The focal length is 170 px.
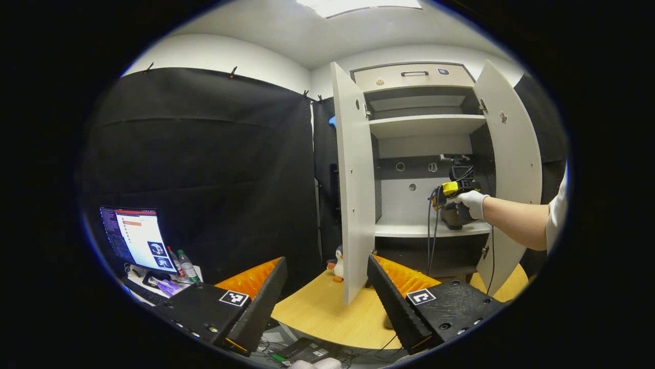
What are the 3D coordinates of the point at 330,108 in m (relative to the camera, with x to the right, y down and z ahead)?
(0.035, -0.785, 1.312)

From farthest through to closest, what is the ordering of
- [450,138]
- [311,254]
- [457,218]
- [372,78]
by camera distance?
1. [311,254]
2. [450,138]
3. [372,78]
4. [457,218]

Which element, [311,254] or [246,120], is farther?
[311,254]

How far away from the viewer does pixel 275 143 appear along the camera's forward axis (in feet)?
3.45

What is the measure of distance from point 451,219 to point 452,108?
67.3cm

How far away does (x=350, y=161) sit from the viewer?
0.40 m

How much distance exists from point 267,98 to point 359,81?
0.69 meters

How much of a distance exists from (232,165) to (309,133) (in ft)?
2.42

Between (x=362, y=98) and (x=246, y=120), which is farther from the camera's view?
(x=246, y=120)

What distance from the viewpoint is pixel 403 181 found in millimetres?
796

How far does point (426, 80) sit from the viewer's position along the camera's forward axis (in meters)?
0.44

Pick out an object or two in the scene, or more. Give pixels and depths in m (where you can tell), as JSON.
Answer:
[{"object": "shelf", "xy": [409, 230], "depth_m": 0.583}, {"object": "round wooden table", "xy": [323, 315]}, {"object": "monitor", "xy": [135, 238]}, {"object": "small penguin toy", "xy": [337, 264], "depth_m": 0.797}]

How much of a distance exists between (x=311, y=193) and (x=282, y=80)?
1533 mm

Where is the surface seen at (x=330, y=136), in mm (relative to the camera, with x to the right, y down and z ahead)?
(34, -487, 1335)

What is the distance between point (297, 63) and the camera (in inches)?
64.43

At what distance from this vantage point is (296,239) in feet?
3.95

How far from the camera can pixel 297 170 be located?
3.997 feet

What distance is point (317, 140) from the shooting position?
1371 mm
